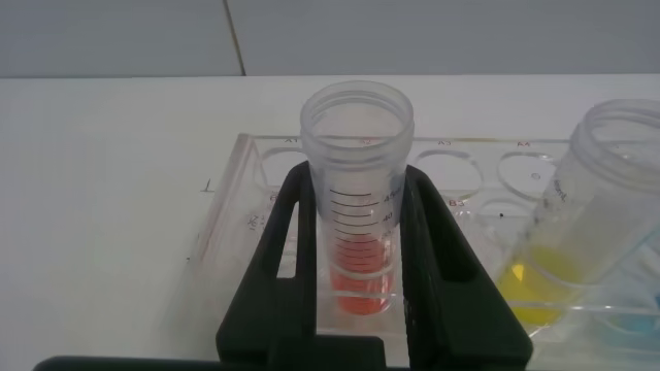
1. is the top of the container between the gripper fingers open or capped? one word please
open
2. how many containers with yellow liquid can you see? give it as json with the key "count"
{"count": 1}
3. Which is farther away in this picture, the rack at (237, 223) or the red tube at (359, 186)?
The rack lies farther out.
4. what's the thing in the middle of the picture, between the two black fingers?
it's a clear plastic tube with red liquid in the bottom.
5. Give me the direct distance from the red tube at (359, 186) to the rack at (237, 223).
Roughly 13.3 cm in a straight line.
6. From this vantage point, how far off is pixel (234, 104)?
About 30.7 cm from the camera.
